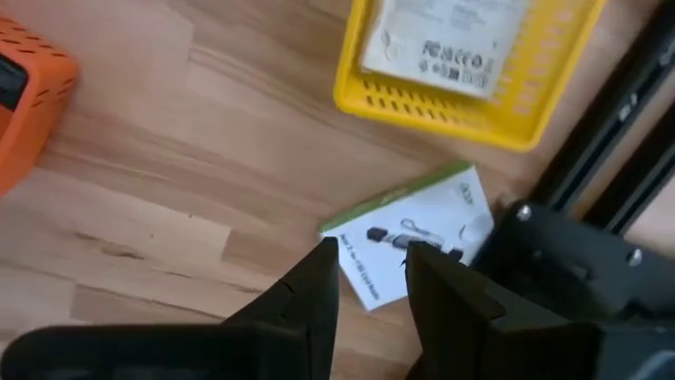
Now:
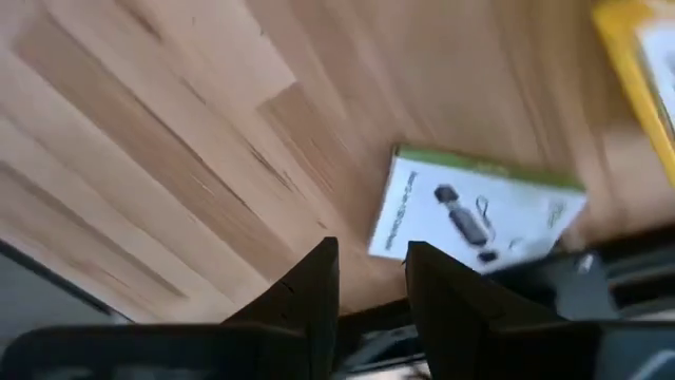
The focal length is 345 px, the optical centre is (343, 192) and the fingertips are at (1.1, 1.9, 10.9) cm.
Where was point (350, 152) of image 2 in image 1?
[289, 246]
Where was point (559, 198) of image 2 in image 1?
[457, 182]
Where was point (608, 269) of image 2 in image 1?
[549, 205]
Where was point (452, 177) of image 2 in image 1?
[371, 219]
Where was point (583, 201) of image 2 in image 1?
[475, 170]
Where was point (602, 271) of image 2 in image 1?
[547, 208]
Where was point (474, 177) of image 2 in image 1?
[385, 209]
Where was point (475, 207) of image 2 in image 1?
[405, 229]
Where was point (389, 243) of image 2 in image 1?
[374, 292]
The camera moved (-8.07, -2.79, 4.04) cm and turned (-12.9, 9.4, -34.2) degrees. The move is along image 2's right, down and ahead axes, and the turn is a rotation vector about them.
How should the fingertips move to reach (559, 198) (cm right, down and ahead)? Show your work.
Same point in image 1: (457, 182)
Lens distortion: small
With the camera's turn undone = (457, 182) rotated by (12.9, -9.4, 34.2) degrees = (409, 158)
Disparity in x = 409 - 559 = -150 px
Pixels from centre = 409 - 343 = 66 px
Depth = (focal length * move right - pixels from centre * move ahead) / disparity = (345 * (-8.07) - 66 * 4.04) / (-150) = (-2784.15 - 266.64) / (-150) = -3050.79 / (-150) = 20.3 cm
Right of the camera = (x - centre x) * depth / focal length = (559 - 343) * 20.3 / 345 = 12.7 cm
Down from the camera = (y - centre y) * depth / focal length = (198 - 192) * 20.3 / 345 = 0.4 cm
From the fingertips = (right, down, depth) - fingertips = (12.7, 0.4, 20.3) - (1.1, 1.9, 10.9) = (11.6, -1.5, 9.4) cm
Would closing now pinch that exact spot? no
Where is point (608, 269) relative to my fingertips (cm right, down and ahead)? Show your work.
Same point in image 1: (549, 205)
Lens distortion: small
With the camera's turn undone = (549, 205) rotated by (12.9, -9.4, 34.2) degrees = (462, 222)
Disparity in x = 462 - 608 = -146 px
Pixels from centre = 462 - 343 = 119 px
Depth = (focal length * move right - pixels from centre * move ahead) / disparity = (345 * (-8.07) - 119 * 4.04) / (-146) = (-2784.15 - 480.76) / (-146) = -3264.91 / (-146) = 22.4 cm
Right of the camera: about 17.4 cm
Down from the camera: about 5.1 cm
From the fingertips = (right, down, depth) - fingertips = (17.4, 5.1, 22.4) - (1.1, 1.9, 10.9) = (16.3, 3.2, 11.5) cm
Would closing now pinch that exact spot? no
